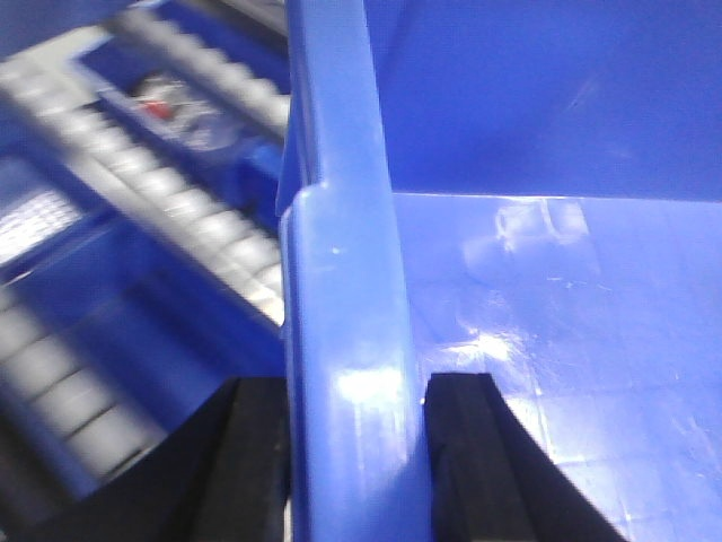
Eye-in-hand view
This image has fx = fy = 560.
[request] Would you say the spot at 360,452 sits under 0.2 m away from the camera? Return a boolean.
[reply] true
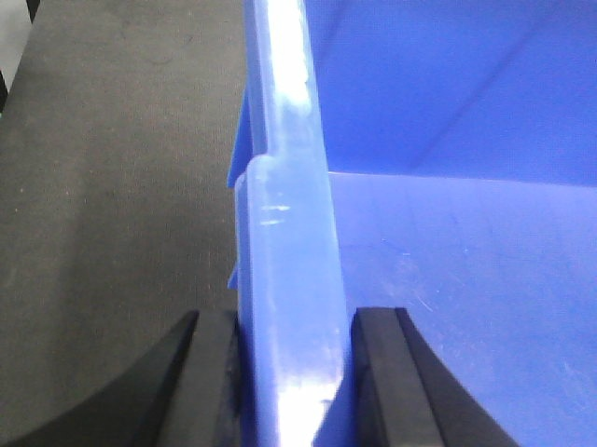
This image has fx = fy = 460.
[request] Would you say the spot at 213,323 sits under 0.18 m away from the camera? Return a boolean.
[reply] true
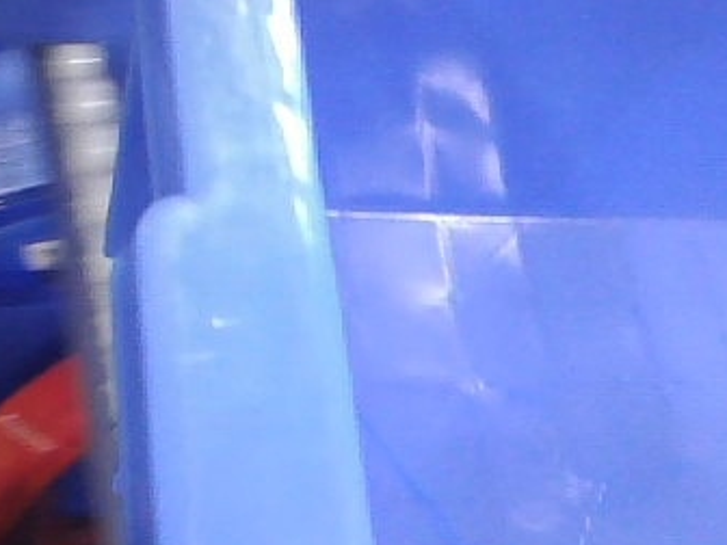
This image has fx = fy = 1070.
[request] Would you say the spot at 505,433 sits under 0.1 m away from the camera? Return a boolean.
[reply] false
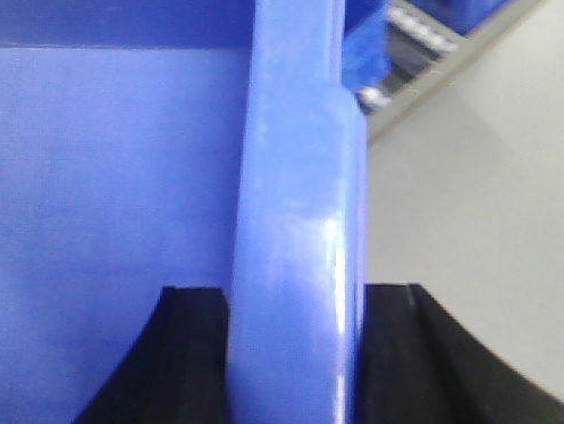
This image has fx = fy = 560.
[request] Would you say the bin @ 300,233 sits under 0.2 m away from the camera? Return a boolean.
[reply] true
